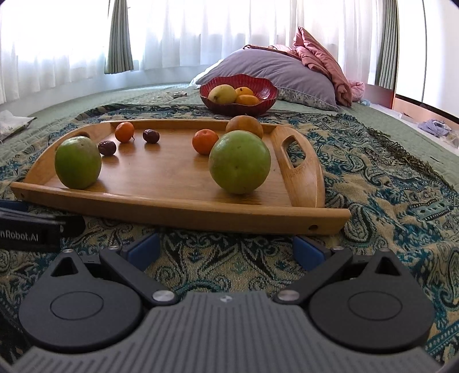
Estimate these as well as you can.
<question>left or right: which way does the small orange at x=204, y=139 go to reach the purple pillow at x=298, y=84?</question>
<answer>right</answer>
<question>I need to know whether the green fruit at x=239, y=158 is narrow enough for fingers that open to 0.1 m. Is it?</question>
<answer>yep</answer>
<question>is the purple pillow at x=298, y=84 down or up from the green fruit at x=239, y=158 in the frame</question>
<answer>up</answer>
<question>If the small orange at x=204, y=139 were pushed to the green fruit at x=239, y=158, would it move closer to the viewer or farther from the viewer?</question>
<answer>closer</answer>
